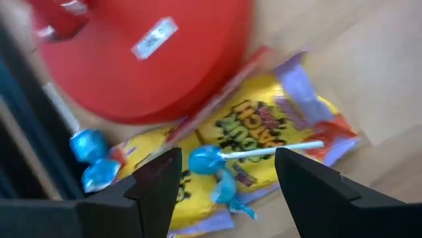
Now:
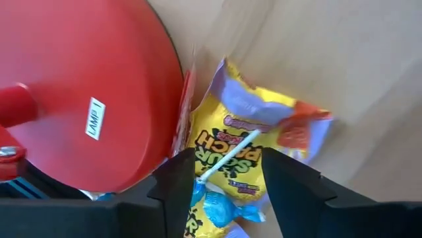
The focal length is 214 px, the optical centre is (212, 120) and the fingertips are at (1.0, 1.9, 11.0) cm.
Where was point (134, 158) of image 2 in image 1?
[170, 94]
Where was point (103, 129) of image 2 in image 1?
[157, 51]
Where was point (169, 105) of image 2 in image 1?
[229, 62]
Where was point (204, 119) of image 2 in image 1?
[253, 91]
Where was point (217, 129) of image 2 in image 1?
[262, 104]
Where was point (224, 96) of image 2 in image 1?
[288, 77]
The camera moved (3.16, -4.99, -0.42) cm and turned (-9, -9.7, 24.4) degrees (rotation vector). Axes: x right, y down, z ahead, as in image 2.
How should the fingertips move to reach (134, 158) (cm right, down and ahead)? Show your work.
Match in image 1: (170, 94)
Lens distortion: small
With the camera's turn undone = (170, 94) rotated by (9, 9.7, -24.4) degrees = (191, 73)
Parallax in y = 73 − 158 = -85 px
Pixels from centre = 73 − 120 = -47 px
Depth = (focal length × move down − pixels from centre × move ahead) ÷ parallax = (214 × (-4.99) − (-47) × (-0.42)) ÷ (-85) = (-1067.86 − 19.74) ÷ (-85) = -1087.6 ÷ (-85) = 12.8 cm
Right of the camera = (x − centre x) × depth ÷ focal length = (134 − 212) × 12.8 ÷ 214 = -4.7 cm
Down from the camera = (y − centre y) × depth ÷ focal length = (158 − 120) × 12.8 ÷ 214 = 2.3 cm
From the fingertips = (right, down, depth) − fingertips = (-4.7, 2.3, 12.8) − (1.0, 1.9, 11.0) = (-5.7, 0.4, 1.8) cm
Would closing now pinch that exact spot? no
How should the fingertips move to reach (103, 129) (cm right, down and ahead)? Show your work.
Match in image 1: (157, 51)
Lens distortion: small
With the camera's turn undone = (157, 51) rotated by (9, 9.7, -24.4) degrees = (161, 39)
Parallax in y = 39 − 129 = -90 px
Pixels from centre = 39 − 120 = -81 px
Depth = (focal length × move down − pixels from centre × move ahead) ÷ parallax = (214 × (-4.99) − (-81) × (-0.42)) ÷ (-90) = (-1067.86 − 34.02) ÷ (-90) = -1101.88 ÷ (-90) = 12.2 cm
Right of the camera = (x − centre x) × depth ÷ focal length = (103 − 212) × 12.2 ÷ 214 = -6.2 cm
Down from the camera = (y − centre y) × depth ÷ focal length = (129 − 120) × 12.2 ÷ 214 = 0.5 cm
From the fingertips = (right, down, depth) − fingertips = (-6.2, 0.5, 12.2) − (1.0, 1.9, 11.0) = (-7.2, -1.4, 1.2) cm
Would closing now pinch that exact spot? no
